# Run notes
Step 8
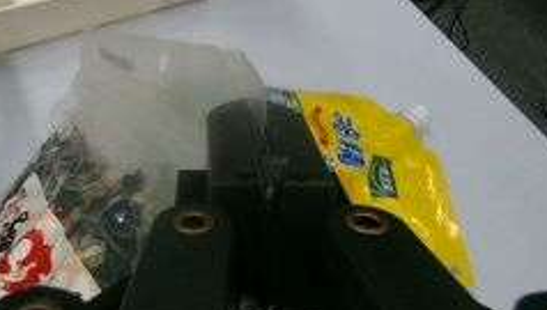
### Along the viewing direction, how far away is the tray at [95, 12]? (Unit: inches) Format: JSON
{"value_in": 14.3}

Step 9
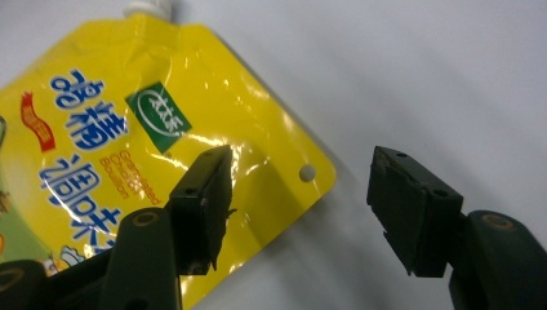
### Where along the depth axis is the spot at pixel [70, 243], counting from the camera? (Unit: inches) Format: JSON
{"value_in": 4.7}

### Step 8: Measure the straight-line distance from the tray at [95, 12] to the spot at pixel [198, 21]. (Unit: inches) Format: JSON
{"value_in": 3.5}

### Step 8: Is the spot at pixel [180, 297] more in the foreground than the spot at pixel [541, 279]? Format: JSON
{"value": true}

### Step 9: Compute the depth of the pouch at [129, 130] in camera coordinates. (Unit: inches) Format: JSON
{"value_in": 5.0}

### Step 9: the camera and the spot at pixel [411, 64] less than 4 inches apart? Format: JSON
{"value": false}

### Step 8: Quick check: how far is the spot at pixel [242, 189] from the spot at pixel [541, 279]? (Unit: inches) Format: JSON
{"value_in": 13.6}

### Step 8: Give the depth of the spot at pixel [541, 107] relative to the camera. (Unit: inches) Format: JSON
{"value_in": 56.6}

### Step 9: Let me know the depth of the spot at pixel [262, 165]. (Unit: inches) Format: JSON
{"value_in": 4.9}

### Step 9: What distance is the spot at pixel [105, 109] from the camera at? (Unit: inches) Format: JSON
{"value_in": 5.0}

